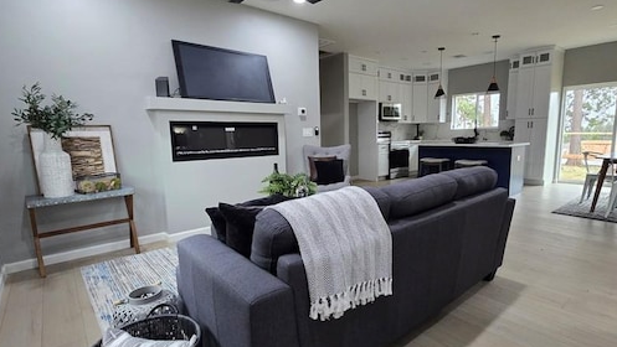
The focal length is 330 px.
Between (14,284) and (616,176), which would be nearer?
(14,284)

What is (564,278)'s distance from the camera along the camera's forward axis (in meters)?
2.39

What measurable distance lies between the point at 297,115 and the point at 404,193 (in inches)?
130

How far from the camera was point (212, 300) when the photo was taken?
1290 millimetres

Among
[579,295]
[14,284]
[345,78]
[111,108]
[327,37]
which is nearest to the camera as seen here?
[579,295]

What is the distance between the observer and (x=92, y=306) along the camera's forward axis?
2297mm

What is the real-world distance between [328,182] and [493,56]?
512 centimetres

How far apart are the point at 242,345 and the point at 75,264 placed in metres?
2.75

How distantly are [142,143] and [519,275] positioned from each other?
146 inches

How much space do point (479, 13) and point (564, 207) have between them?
298cm

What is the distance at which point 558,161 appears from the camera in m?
6.49

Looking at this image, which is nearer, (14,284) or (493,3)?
(14,284)

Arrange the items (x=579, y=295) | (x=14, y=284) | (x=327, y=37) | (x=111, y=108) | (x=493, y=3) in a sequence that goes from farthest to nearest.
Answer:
(x=327, y=37) → (x=493, y=3) → (x=111, y=108) → (x=14, y=284) → (x=579, y=295)

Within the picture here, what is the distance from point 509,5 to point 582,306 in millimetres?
3739

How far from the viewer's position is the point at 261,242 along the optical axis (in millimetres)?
1261

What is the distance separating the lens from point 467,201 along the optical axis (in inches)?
77.9

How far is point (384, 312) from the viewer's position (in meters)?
1.51

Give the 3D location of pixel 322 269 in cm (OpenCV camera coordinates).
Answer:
(6, 37, 123)

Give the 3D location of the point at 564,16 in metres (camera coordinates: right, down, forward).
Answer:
(3.63, -2.22, 4.43)

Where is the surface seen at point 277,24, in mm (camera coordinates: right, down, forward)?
(-397, -2007, 4463)

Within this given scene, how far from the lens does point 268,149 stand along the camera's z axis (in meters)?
4.27

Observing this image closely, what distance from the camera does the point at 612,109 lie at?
581 centimetres
